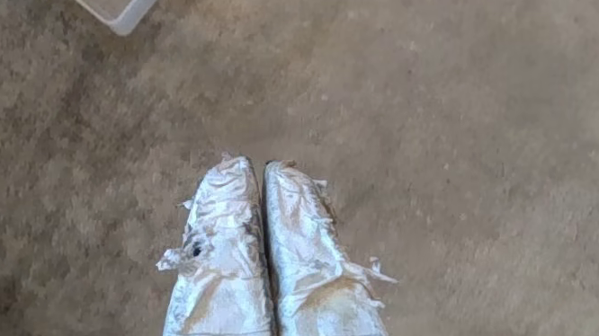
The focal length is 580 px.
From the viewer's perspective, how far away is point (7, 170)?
21.21 inches

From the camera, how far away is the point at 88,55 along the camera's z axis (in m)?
0.562

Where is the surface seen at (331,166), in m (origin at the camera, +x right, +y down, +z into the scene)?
(0.029, -0.001, 0.597)

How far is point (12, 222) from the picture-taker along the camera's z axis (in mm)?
535

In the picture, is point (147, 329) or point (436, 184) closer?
point (147, 329)

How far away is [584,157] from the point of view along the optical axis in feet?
2.119

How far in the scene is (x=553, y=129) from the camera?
64.2cm

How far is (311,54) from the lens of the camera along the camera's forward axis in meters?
0.603

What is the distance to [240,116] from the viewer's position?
0.585 m

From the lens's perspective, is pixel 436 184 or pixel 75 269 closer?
pixel 75 269

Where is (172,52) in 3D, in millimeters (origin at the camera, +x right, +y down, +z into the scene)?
(-130, -116, 578)

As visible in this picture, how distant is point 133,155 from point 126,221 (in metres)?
0.067

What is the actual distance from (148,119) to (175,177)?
6.5cm

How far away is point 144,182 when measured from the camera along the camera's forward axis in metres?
0.562

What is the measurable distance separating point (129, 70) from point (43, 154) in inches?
4.69

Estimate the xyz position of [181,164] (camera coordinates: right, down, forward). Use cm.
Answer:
(-11.9, -0.3, 57.0)

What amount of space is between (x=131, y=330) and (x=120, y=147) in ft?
0.601

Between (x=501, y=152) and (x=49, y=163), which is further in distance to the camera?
(x=501, y=152)

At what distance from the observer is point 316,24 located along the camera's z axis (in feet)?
1.990

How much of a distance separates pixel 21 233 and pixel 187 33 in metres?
0.261

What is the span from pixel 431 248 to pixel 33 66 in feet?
1.449
